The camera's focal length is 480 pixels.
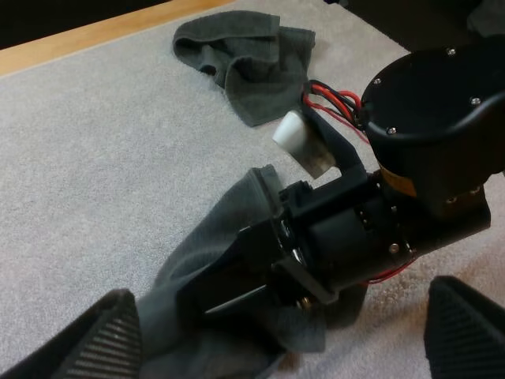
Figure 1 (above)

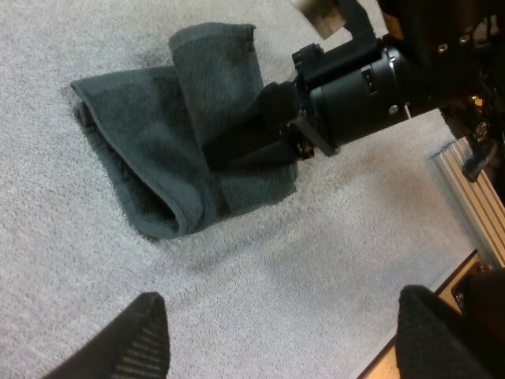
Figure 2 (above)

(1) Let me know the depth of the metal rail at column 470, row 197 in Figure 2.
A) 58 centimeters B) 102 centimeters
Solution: A) 58 centimeters
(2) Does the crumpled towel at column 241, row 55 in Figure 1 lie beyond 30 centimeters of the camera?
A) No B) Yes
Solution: B) Yes
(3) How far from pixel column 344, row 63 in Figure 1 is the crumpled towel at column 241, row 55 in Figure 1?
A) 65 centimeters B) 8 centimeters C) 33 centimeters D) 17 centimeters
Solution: D) 17 centimeters
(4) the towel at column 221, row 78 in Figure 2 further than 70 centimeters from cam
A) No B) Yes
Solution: A) No
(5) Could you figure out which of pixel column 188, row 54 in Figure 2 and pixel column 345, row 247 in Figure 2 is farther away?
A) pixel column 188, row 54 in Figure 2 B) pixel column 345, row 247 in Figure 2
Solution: B) pixel column 345, row 247 in Figure 2
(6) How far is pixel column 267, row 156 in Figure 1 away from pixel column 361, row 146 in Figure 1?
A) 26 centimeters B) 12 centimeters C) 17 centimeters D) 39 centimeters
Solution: B) 12 centimeters
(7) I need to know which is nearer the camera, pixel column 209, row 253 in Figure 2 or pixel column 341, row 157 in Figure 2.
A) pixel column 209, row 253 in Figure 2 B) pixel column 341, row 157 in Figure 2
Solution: A) pixel column 209, row 253 in Figure 2
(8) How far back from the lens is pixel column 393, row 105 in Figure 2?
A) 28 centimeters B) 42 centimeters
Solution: A) 28 centimeters
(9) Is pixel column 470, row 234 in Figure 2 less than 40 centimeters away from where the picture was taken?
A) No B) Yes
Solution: A) No
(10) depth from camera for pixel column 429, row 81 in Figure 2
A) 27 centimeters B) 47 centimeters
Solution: A) 27 centimeters
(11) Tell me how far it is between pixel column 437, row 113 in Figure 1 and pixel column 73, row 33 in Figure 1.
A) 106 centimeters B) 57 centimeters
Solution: B) 57 centimeters
